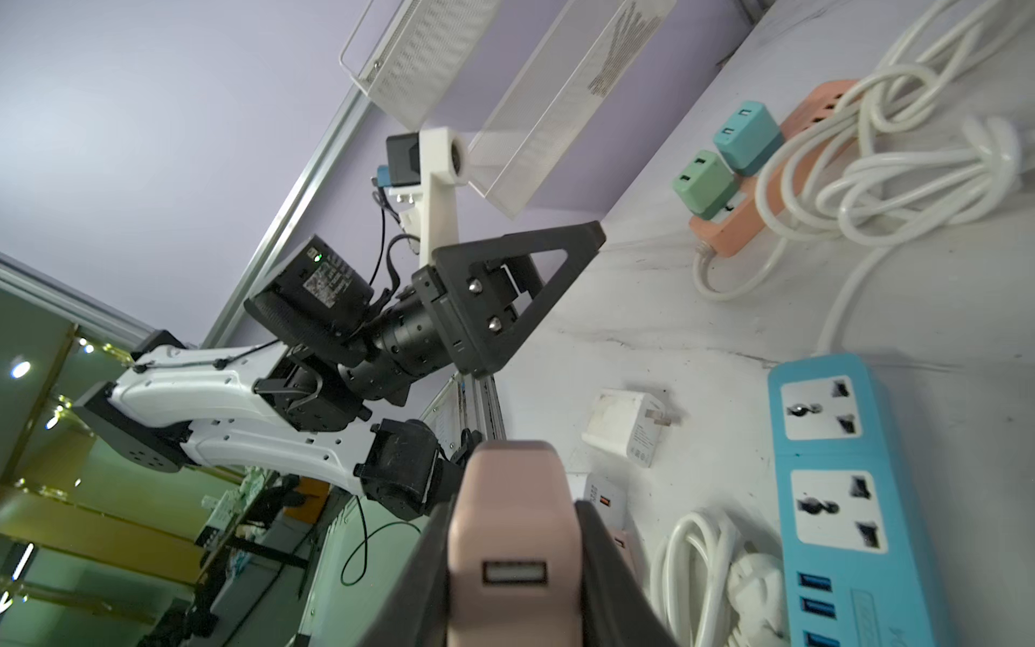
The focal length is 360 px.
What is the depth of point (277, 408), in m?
0.302
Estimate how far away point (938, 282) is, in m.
0.216
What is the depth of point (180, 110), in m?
0.502
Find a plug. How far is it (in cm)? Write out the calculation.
Location: (706, 183)
Edges: (687, 165), (726, 204)
Apparent span = √((726 - 687)² + (204 - 165)²) = 55 px
Physical span ≈ 5.1 cm
Depth = focal length · physical span / apparent span = 360 · 5.1 / 55 = 33.4 cm
